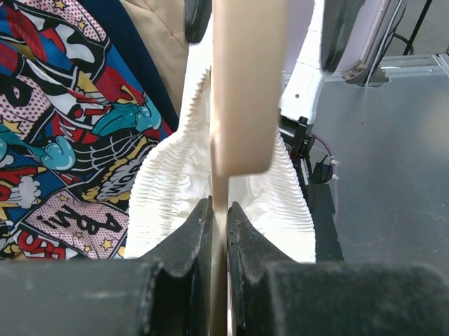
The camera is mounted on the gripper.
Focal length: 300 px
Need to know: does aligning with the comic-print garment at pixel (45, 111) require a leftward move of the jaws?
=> yes
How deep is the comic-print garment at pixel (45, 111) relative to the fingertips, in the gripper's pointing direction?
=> Approx. 18.0 cm.
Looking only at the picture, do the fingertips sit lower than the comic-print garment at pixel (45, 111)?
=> Yes.
